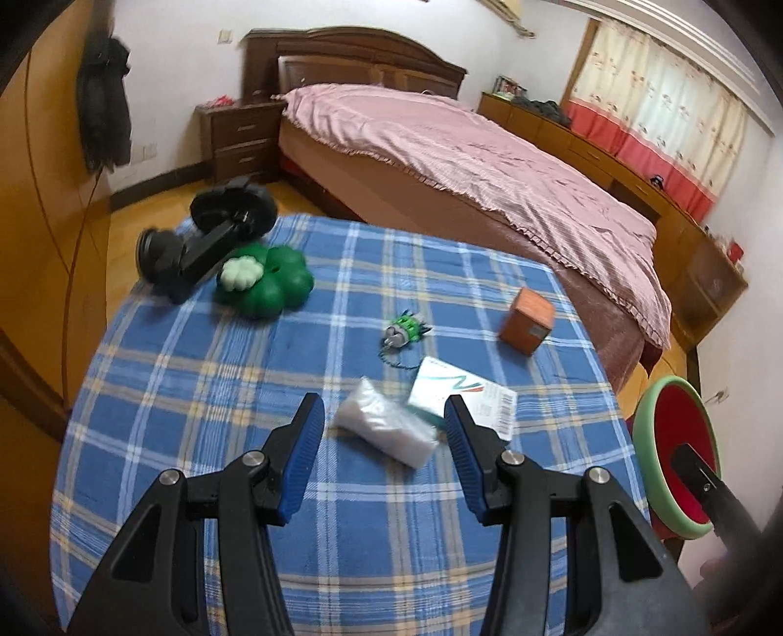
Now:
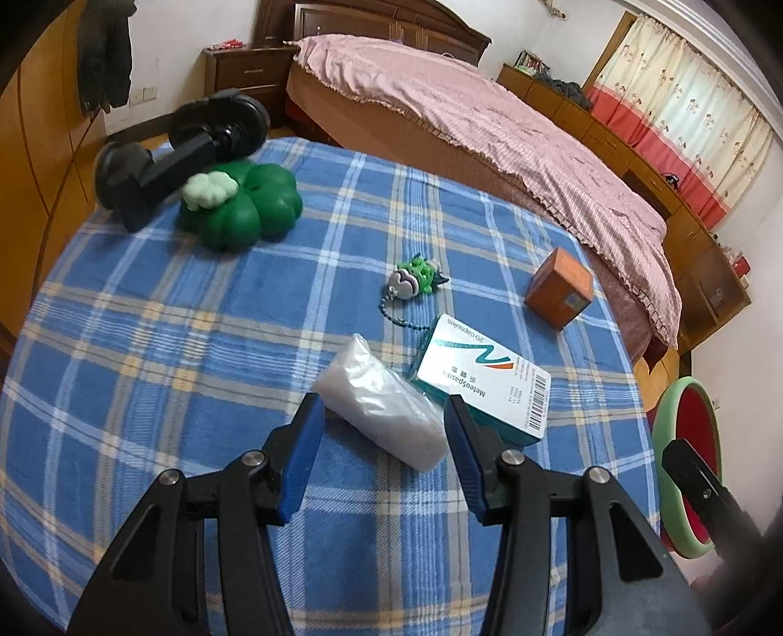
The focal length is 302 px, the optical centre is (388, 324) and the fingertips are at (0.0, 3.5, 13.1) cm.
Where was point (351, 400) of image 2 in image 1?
[362, 421]
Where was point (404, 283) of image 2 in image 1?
[396, 336]
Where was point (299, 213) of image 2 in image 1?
[312, 287]
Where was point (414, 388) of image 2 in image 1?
[407, 410]
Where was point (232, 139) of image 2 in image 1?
[250, 225]
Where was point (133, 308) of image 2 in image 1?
[191, 366]
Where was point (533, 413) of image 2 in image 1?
[501, 422]
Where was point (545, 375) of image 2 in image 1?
[512, 394]
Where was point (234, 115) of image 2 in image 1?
[247, 203]
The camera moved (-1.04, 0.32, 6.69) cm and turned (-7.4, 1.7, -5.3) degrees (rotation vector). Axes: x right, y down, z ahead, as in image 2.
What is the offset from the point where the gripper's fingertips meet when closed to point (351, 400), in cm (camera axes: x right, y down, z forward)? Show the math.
Match in image 1: (362, 421)
Lens distortion: too large to triangulate
Depth ≈ 13.1 cm
Right of the camera = (x - centre x) × depth / focal length = (351 - 388) × 13.1 / 302 = -1.6 cm
Down from the camera = (y - centre y) × depth / focal length = (400 - 324) × 13.1 / 302 = 3.3 cm
Offset = (right, down, depth) - fingertips = (-1.6, 3.3, 13.1) - (0.0, 3.5, 13.1) = (-1.6, -0.2, 0.0) cm
Would closing now pinch that exact spot? yes
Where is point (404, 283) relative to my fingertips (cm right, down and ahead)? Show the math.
Match in image 1: (396, 336)
Lens distortion: small
Without the rotation = (396, 336) rotated by (7.4, -1.7, 5.3) degrees = (388, 297)
Shift in x = 388 - 404 = -16 px
Pixels from centre = 388 - 388 = 0 px
Depth = (focal length × move right - pixels from centre × move ahead) / shift = (302 × (-1.04) - 0 × 6.69) / (-16) = (-314.08 - 0) / (-16) = -314.08 / (-16) = 19.6 cm
Right of the camera = (x - centre x) × depth / focal length = (404 - 388) × 19.6 / 302 = 1.0 cm
Down from the camera = (y - centre y) × depth / focal length = (283 - 324) × 19.6 / 302 = -2.7 cm
Offset = (right, down, depth) - fingertips = (1.0, -2.7, 19.6) - (0.0, 3.5, 13.1) = (1.0, -6.2, 6.5) cm
Would closing now pinch that exact spot? no
